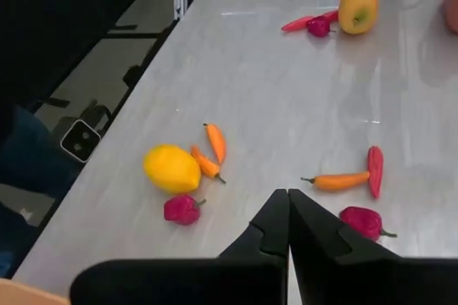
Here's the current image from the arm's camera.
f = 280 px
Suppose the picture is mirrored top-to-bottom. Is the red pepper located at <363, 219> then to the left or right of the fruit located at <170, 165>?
Right
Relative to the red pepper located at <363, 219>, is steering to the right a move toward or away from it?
Toward
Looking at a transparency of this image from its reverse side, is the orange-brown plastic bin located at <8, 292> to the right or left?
Right
